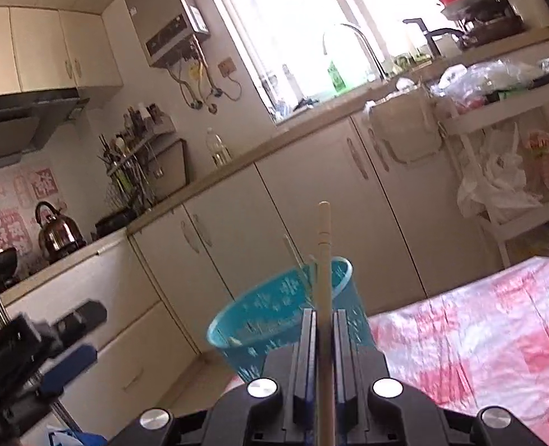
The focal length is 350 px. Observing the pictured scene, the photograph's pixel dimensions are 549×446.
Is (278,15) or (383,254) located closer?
(383,254)

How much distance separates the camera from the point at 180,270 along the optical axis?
58.48 inches

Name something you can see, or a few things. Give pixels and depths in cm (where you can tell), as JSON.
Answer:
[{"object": "bucket", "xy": [268, 321]}, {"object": "single chopstick", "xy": [325, 289], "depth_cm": 13.2}]

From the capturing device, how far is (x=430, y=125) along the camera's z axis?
0.815 metres

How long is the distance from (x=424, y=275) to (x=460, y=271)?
0.412 feet

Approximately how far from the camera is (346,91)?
1535 mm

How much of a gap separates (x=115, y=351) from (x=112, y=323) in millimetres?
118

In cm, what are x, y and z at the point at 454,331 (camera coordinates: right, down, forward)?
(20.5, 12.6, 34.5)

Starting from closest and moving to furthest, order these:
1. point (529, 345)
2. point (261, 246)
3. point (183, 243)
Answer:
point (529, 345) → point (261, 246) → point (183, 243)

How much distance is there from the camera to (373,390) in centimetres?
7.2

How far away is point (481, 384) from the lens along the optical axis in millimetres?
251

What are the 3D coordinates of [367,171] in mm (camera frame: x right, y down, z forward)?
(293, -167, 1065)

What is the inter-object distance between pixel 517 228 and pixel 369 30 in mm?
1244

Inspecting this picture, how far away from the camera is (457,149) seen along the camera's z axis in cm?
81.9

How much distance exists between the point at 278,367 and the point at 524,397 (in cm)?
25.7

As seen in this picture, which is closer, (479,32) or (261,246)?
(479,32)

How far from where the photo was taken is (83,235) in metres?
1.826

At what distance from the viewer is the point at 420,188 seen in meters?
1.011
